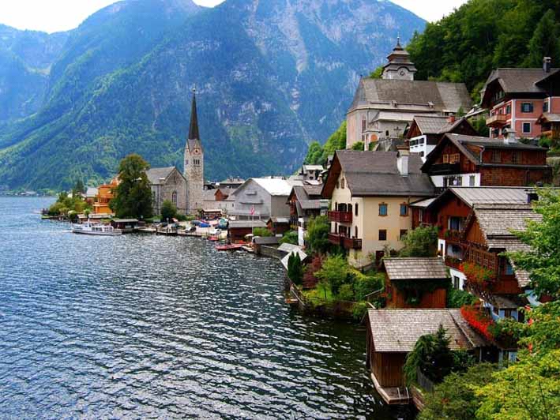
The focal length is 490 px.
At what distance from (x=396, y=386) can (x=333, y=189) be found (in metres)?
29.4

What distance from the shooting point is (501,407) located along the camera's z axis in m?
12.4

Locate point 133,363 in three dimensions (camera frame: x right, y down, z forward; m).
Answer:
(-8.43, 8.82, 28.31)

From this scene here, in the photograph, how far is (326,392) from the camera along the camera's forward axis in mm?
24074

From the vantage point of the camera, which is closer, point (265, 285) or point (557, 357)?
point (557, 357)

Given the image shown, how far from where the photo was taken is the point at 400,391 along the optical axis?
22997 mm

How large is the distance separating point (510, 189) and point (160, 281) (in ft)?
115

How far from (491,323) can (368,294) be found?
1424cm

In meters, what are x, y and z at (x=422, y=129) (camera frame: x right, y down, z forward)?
(15.54, -8.84, 53.61)

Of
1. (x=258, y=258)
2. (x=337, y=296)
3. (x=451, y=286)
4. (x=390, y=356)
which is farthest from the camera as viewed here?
(x=258, y=258)

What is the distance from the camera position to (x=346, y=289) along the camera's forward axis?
37456 mm

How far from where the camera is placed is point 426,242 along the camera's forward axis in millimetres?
36466

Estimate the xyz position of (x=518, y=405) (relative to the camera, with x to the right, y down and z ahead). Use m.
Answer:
(5.53, 4.53, 11.35)

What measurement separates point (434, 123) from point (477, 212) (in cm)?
3171

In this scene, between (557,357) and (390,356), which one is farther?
(390,356)

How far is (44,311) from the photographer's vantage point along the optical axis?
40.0 meters

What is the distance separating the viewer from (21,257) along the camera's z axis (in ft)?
225

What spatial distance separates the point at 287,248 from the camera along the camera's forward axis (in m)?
66.1

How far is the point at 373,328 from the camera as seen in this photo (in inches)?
957

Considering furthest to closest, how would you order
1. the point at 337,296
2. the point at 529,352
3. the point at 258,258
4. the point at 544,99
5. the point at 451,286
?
1. the point at 258,258
2. the point at 544,99
3. the point at 337,296
4. the point at 451,286
5. the point at 529,352

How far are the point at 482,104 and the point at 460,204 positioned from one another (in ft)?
130

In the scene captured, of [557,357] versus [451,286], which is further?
[451,286]

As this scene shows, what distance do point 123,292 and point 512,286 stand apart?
3526 centimetres
